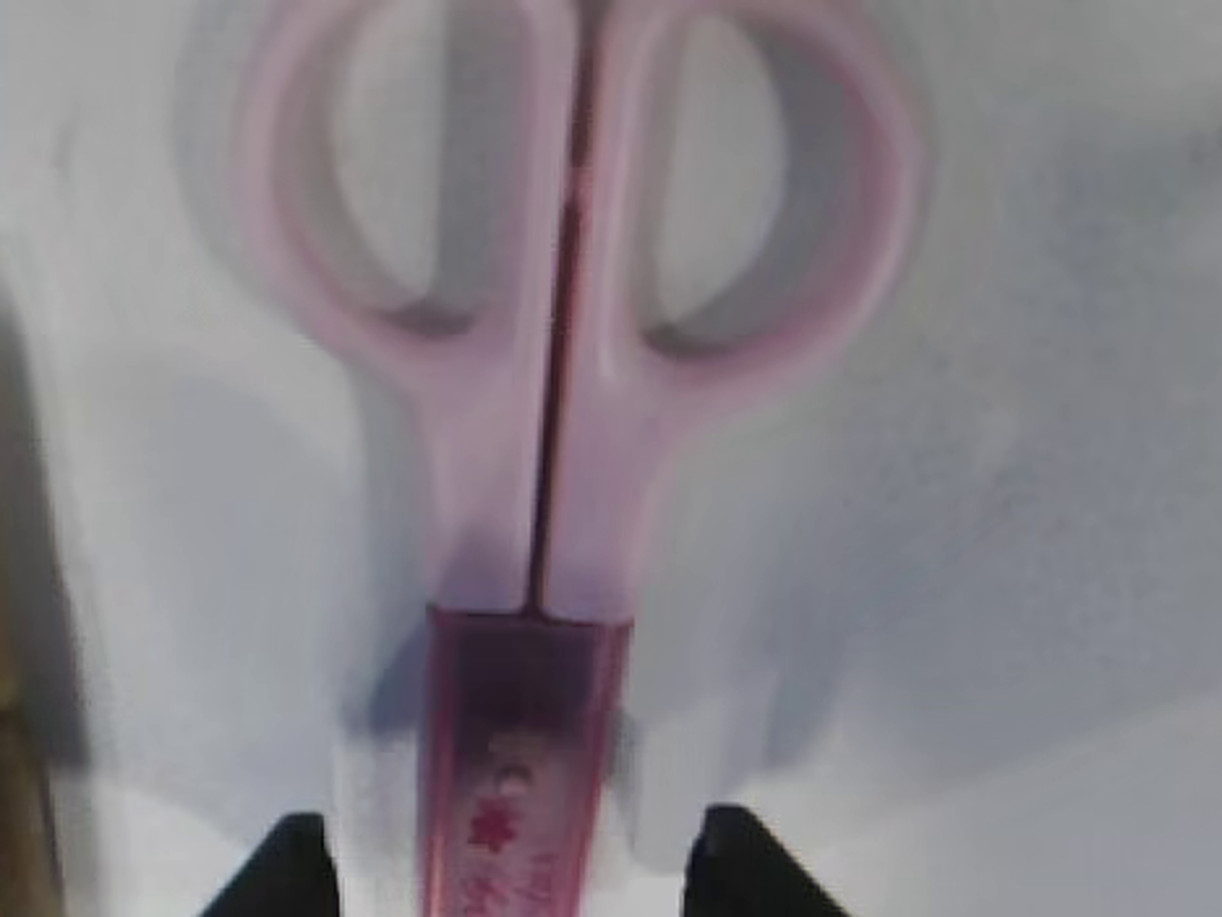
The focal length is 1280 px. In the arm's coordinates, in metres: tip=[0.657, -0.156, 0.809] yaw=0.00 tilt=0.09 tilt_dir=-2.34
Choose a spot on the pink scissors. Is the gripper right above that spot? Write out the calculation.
Pink scissors: pixel (547, 630)
Going straight down, the gripper lands at: (502, 839)
Error right in the picture ~ 0.004 m
Error up in the picture ~ 0.022 m
Picture right, in the arm's axes = (cos(yaw), sin(yaw)) = (cos(0.00), sin(0.00)) = (1.000, 0.000)
Picture up, in the arm's axes = (-sin(yaw), cos(yaw)) = (0.000, 1.000)
Move = error right * picture right + error up * picture up = 0.004 * (1.000, 0.000) + 0.022 * (0.000, 1.000) = (0.004, 0.022) m
New position = tip + move = (0.657, -0.156) + (0.004, 0.022) = (0.661, -0.134) m
Distance to move = sqrt(0.004**2 + 0.022**2) = 0.022 m
Lined up (within 0.02 m)? 0.022 >= 0.02, so no
